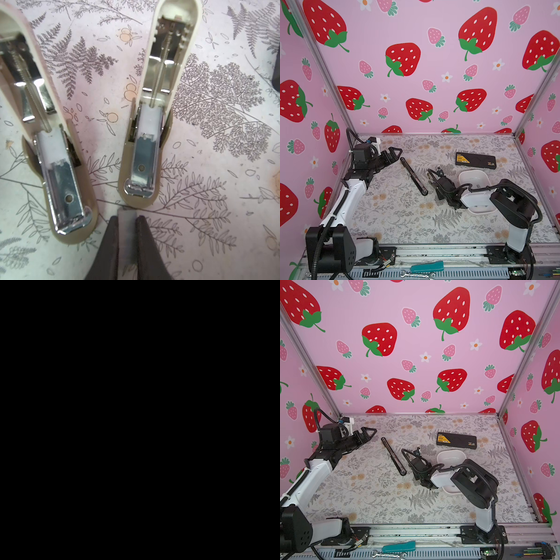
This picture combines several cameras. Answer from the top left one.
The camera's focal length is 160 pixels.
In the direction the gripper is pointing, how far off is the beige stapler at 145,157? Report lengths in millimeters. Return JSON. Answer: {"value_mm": 19}
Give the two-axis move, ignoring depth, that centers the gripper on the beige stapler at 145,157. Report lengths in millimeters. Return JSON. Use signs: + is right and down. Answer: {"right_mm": 12, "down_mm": -32}
